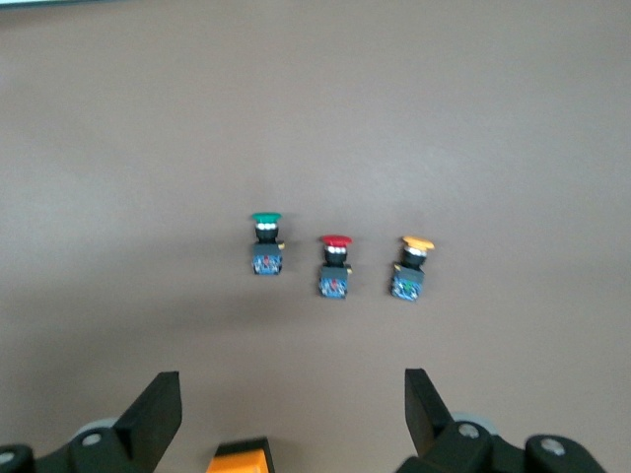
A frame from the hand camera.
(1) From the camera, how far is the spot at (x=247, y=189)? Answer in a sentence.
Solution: It's 49.9 centimeters away.
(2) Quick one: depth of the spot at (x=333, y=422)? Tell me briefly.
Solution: Close to 52.3 centimeters.
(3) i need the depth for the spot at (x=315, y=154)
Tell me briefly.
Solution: Close to 49.2 centimeters.
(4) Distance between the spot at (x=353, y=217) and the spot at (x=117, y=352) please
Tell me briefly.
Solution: approx 37.4 centimeters
